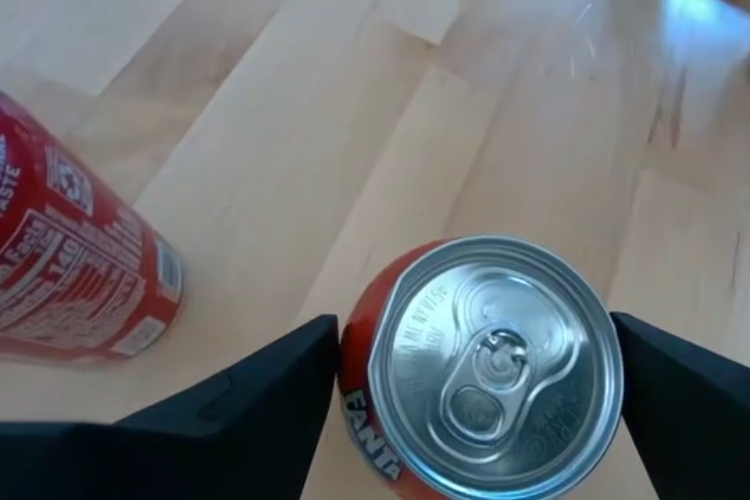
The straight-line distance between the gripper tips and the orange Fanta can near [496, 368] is 0.6 in.
